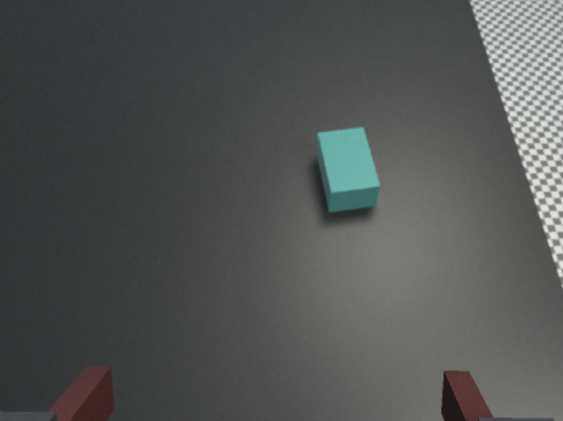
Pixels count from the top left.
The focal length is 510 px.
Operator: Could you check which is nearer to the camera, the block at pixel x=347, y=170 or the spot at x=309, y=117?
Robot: The block at pixel x=347, y=170
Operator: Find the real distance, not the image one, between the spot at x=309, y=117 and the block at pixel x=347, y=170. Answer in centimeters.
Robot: Roughly 10.3 cm
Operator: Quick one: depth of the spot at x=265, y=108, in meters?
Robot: Roughly 0.535 m
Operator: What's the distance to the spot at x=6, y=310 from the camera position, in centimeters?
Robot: Roughly 43.0 cm
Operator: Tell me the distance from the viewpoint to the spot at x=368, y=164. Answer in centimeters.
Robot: Roughly 45.1 cm
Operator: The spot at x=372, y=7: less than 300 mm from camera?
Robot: No
